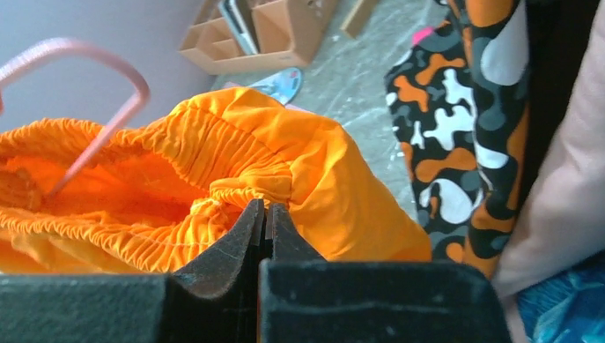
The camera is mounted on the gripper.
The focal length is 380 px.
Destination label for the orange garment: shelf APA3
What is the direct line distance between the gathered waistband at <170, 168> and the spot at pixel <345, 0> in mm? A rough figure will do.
529

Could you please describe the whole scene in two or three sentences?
A bright orange piece of fabric with a gathered, elasticated edge is spread out in front of a dark gripper, with a curved pink item at the left. To the right are a camouflage-patterned cloth in orange, black and white, some pale pink fabric and something shiny and blue. In the background, a light brown compartmented box or organiser sits on a grey surface.

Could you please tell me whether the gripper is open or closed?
The gripper appears to be closed, with its dark fingers meeting near the middle.

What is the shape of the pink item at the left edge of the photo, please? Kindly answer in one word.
Curved

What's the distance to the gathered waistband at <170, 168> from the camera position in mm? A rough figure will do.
198

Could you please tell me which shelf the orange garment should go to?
The orange garment should go to shelf APA3.

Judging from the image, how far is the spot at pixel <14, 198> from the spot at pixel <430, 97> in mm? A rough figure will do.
378

